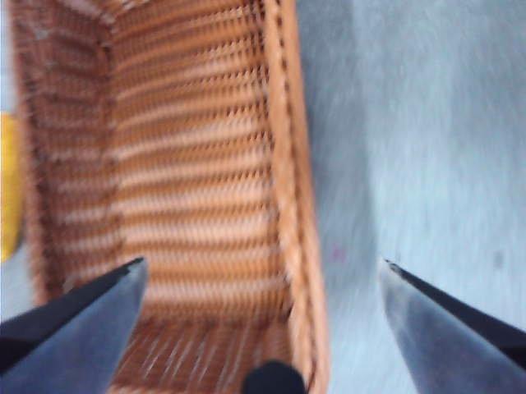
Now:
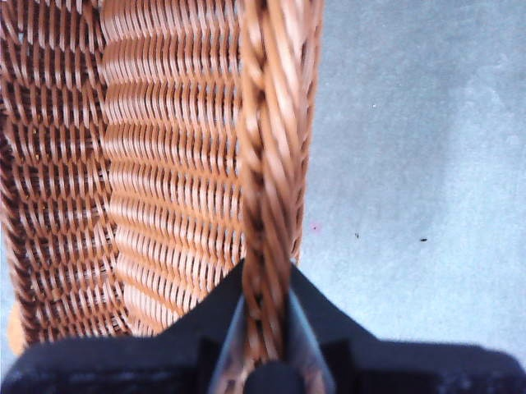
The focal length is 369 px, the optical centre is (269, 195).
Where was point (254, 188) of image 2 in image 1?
moved
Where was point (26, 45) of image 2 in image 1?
out of view
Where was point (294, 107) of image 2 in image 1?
moved
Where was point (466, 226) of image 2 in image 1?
out of view
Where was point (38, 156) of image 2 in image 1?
out of view
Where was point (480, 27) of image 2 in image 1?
out of view
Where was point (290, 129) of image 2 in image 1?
moved
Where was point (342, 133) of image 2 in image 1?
[359, 116]
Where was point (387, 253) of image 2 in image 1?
[446, 280]
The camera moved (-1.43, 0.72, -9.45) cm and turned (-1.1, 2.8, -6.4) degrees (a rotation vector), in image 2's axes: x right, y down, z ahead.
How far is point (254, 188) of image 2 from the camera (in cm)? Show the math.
Same point in image 1: it moved, so can't triangulate
Depth ≈ 10.1 cm
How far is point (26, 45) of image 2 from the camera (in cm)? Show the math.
Same point in image 1: out of view, so can't triangulate
Depth ≈ 22.2 cm
